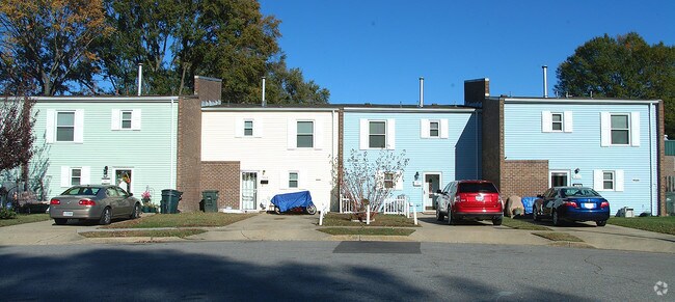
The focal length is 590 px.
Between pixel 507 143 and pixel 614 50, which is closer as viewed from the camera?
pixel 507 143

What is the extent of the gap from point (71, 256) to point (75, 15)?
33214mm

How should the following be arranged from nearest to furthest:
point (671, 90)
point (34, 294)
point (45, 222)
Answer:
point (34, 294) < point (45, 222) < point (671, 90)

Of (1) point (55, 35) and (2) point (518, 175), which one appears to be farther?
(1) point (55, 35)

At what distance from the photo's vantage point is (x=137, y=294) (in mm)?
8688

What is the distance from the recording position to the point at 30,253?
1379 centimetres

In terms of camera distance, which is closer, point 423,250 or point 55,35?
point 423,250

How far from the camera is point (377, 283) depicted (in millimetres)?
9438

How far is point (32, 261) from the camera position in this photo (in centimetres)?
1236

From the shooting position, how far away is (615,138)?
28.4m

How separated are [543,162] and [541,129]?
1.81 meters

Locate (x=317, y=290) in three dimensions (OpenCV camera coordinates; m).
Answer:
(-0.31, 2.10, 8.93)

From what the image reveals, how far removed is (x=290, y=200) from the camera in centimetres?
2736

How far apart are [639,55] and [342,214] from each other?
43298mm

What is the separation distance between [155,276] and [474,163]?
861 inches

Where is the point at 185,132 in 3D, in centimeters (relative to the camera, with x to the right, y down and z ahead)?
(-715, -88, 2781)

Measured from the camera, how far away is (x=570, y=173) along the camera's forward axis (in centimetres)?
2809

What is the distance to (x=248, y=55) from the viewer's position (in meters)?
46.7

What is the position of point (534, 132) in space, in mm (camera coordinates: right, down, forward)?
(9315, -885, 28000)

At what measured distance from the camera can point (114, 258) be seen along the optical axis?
41.5 feet

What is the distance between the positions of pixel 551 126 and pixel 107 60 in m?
35.0

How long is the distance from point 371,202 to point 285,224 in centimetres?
405

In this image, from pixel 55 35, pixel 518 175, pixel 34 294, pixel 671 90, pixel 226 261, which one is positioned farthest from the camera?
pixel 671 90
